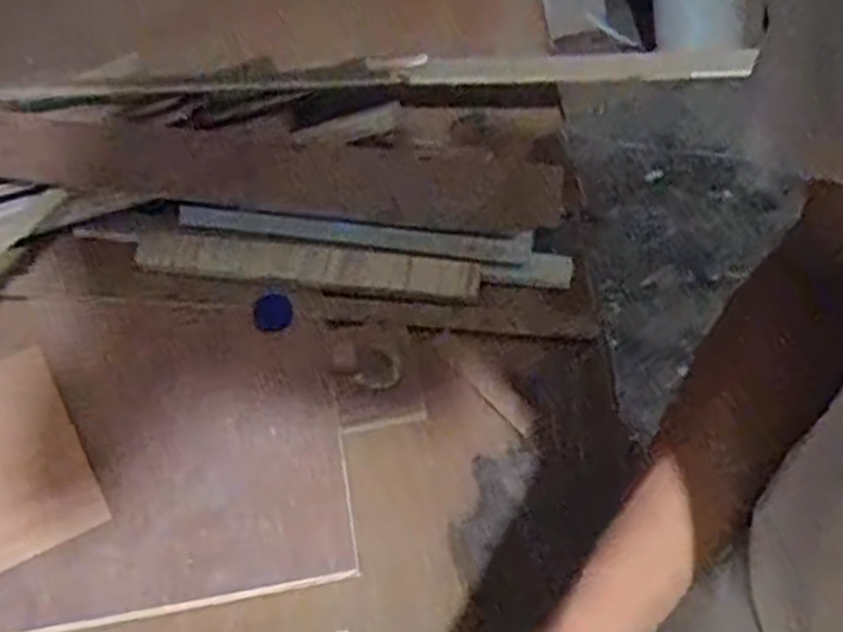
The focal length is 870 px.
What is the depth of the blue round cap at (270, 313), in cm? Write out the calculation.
Endpoints: (252, 313), (293, 313)
Actual size ≈ 3.3 cm
Apparent size = 293 - 252 = 41 px
Depth = focal length · actual size / apparent size = 870 · 3.3 / 41 = 70.0 cm
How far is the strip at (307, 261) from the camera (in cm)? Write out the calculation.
Endpoints: (137, 246), (480, 286)
Actual size ≈ 29.0 cm
Apparent size = √((480 - 137)² + (286 - 246)²) = 345 px
Depth = focal length · actual size / apparent size = 870 · 29.0 / 345 = 73.1 cm
